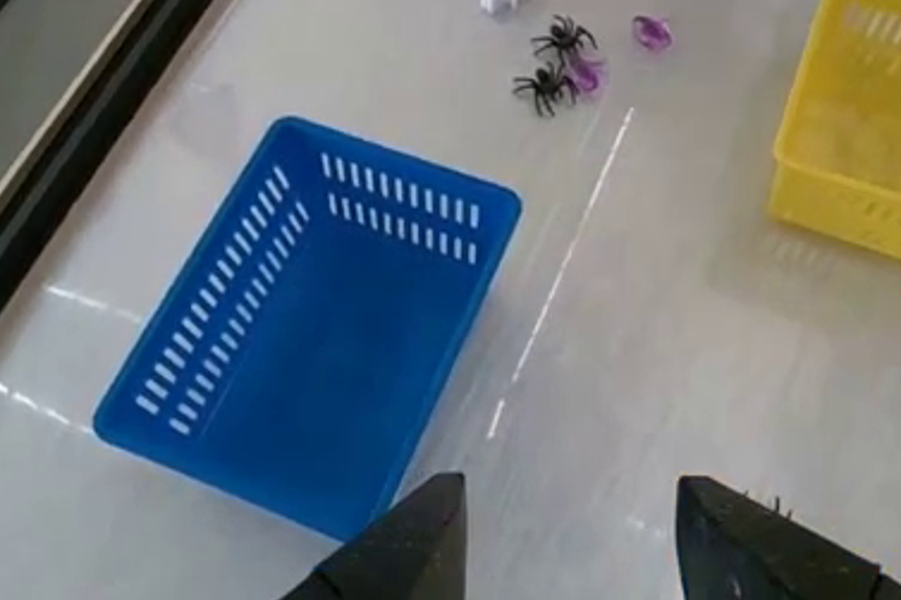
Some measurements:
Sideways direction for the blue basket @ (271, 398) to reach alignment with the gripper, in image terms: right.
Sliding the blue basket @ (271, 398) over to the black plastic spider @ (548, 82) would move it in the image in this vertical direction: up.
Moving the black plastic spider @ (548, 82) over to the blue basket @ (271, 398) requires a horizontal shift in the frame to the left.
